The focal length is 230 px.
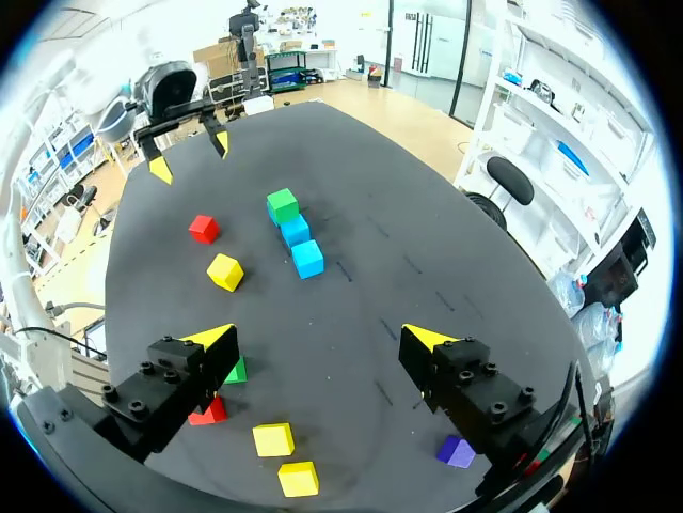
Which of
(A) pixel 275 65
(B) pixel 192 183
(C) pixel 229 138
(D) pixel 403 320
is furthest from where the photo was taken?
(A) pixel 275 65

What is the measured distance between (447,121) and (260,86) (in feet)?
8.40

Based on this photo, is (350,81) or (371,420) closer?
(371,420)

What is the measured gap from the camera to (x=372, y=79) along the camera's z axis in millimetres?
3386

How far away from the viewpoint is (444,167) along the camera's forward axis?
5.807 feet

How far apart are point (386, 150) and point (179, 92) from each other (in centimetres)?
42.0

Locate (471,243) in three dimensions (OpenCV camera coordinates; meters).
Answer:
(0.225, -0.010, 0.302)

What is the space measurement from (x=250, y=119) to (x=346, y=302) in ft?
2.04

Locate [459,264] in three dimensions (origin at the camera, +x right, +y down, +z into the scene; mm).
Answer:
(187, 21, 281)

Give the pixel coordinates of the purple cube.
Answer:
[458,452]

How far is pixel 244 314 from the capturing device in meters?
0.24

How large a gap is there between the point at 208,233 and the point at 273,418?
0.835ft

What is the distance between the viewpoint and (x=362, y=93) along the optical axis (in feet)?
10.10

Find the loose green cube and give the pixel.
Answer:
(236, 370)

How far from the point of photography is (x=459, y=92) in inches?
97.15

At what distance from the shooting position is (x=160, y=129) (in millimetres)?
222

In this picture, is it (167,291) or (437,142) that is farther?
(437,142)

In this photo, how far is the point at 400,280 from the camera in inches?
10.59

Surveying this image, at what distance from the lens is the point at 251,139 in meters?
0.49
